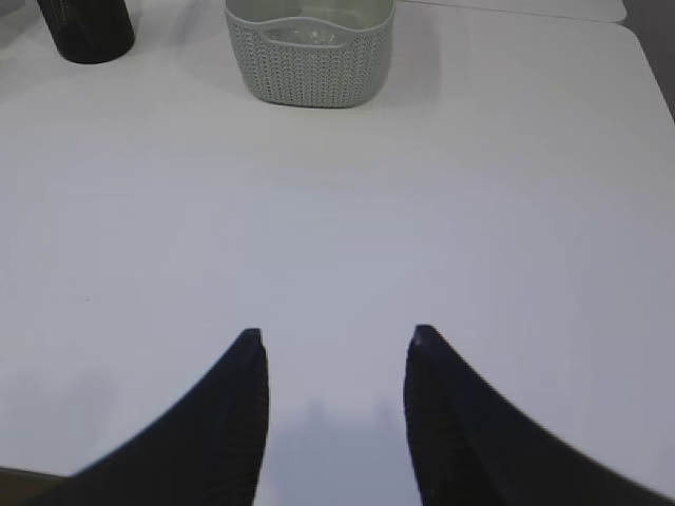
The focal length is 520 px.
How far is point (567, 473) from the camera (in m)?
0.065
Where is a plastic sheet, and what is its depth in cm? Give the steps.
Location: (307, 35)
Edge pixels: (269, 35), (340, 35)
Apparent size = 340 − 269 = 71 px
True size ≈ 6.0 cm
Distance from the camera = focal length × true size / apparent size = 520 × 6.0 / 71 = 43.9 cm
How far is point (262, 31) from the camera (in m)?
0.431
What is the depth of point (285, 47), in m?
0.442
